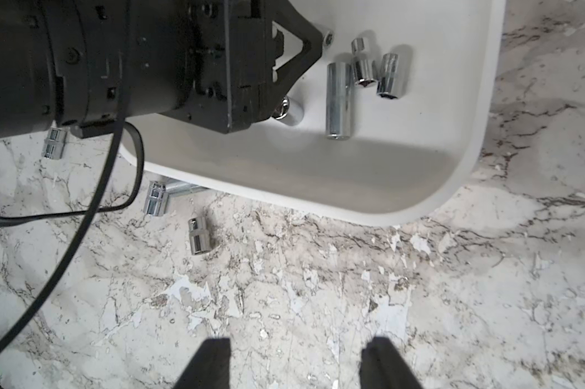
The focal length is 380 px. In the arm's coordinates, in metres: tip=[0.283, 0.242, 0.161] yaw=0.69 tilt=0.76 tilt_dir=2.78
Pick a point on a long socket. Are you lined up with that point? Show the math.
Long socket: at (339, 101)
Spot straight below the gripper: (392, 280)
Offset right in the image ≈ -0.026 m
Offset up in the image ≈ 0.107 m
Image right, in the arm's axes = (cos(yaw), sin(yaw)) = (cos(0.69), sin(0.69)) = (0.771, 0.637)
Image up, in the arm's axes = (-sin(yaw), cos(yaw)) = (-0.637, 0.771)
Move = offset right · image right + offset up · image up = -0.026 · (0.771, 0.637) + 0.107 · (-0.637, 0.771) = (-0.088, 0.066) m
New position = tip + move = (0.283, 0.242) + (-0.088, 0.066) = (0.195, 0.308) m
Length of the move = √((-0.088)² + 0.066²) = 0.110 m
Lined up (within 0.02 m)? 0.110 ≥ 0.02, so no
